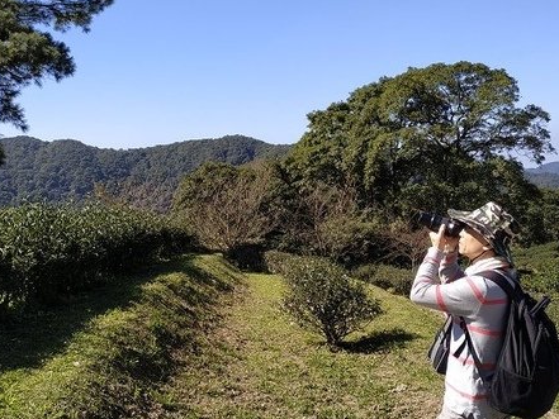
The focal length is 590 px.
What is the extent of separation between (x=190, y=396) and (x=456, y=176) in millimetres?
17682

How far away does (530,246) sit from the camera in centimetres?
3244

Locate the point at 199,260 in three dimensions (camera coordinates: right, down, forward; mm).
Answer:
(-2232, 1419, 16585)

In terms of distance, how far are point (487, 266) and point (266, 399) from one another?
439cm

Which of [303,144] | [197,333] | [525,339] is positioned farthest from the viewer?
[303,144]

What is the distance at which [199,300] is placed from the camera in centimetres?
1163

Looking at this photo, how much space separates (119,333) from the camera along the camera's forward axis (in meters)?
7.39

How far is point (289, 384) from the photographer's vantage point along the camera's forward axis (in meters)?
7.13

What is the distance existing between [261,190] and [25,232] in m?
16.6

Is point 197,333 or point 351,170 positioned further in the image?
point 351,170

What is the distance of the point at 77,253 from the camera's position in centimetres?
956

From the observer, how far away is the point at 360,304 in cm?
906

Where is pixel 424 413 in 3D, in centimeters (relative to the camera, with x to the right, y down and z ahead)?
(153, 215, 622)

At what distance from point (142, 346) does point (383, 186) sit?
18.7m

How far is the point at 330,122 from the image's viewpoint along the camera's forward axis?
2786cm

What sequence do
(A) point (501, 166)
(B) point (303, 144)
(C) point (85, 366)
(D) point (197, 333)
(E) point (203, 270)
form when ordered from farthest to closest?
(B) point (303, 144)
(A) point (501, 166)
(E) point (203, 270)
(D) point (197, 333)
(C) point (85, 366)

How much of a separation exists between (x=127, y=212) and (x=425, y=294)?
1374 centimetres

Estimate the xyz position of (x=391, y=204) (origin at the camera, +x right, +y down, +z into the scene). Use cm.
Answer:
(452, -21, 2386)

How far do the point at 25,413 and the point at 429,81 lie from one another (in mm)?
20785

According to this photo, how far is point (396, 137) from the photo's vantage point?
22477 millimetres

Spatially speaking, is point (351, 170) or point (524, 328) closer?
point (524, 328)

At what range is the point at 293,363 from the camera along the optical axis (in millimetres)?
8083
